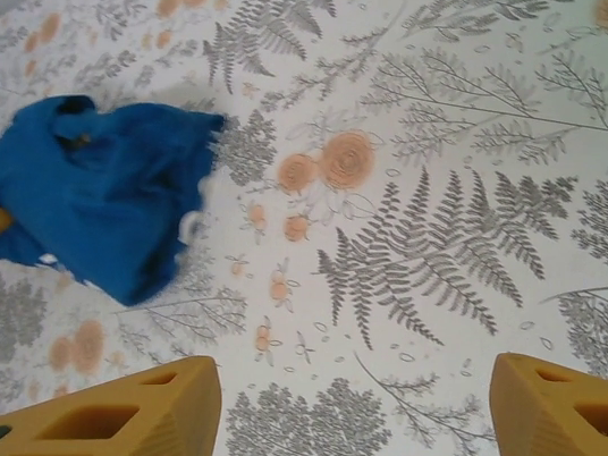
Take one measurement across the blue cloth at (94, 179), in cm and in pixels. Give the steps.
Physical size ≈ 12.9 cm
Opposite edges: (71, 271), (113, 111)
Size in pixels = √((113 - 71)² + (271 - 111)²) = 165 px
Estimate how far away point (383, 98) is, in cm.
29.1
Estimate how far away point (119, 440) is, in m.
0.061
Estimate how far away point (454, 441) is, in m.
0.231
